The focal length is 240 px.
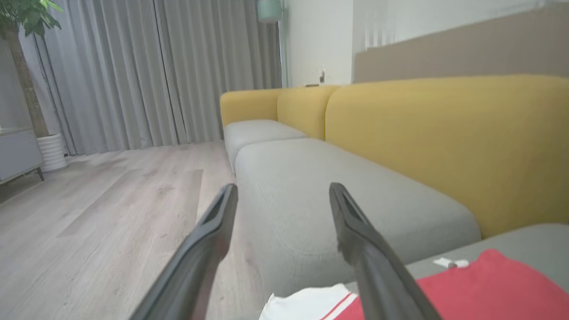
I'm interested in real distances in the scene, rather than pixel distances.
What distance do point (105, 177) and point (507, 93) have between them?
2.661m

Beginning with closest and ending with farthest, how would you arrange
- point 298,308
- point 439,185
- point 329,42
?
point 298,308, point 439,185, point 329,42

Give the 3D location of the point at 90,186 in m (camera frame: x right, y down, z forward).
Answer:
(-1.579, 0.214, 1.854)

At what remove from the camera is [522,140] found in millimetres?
557

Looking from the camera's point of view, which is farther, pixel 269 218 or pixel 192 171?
pixel 192 171

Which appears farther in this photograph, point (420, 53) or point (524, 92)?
point (420, 53)

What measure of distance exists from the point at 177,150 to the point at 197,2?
1869 millimetres

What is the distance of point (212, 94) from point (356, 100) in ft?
8.326

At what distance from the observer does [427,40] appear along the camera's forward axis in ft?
3.732

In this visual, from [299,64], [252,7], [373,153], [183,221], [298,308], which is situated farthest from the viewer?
[252,7]

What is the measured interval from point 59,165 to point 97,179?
2.478 feet

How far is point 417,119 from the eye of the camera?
2.800ft

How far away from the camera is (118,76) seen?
9.596 feet

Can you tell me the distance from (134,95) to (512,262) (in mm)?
3652

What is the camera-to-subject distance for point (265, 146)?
1337 millimetres

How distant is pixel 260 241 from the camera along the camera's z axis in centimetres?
66.8

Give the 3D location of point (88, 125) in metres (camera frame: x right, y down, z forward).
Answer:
(-2.509, -0.447, 2.941)

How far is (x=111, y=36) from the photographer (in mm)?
2810

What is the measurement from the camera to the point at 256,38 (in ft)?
10.754

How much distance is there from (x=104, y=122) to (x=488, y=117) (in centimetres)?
373.5

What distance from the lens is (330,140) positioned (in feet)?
4.966

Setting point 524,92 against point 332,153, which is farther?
point 332,153

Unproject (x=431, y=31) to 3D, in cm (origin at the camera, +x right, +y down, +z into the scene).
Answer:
(86.3, -75.7, 140.1)
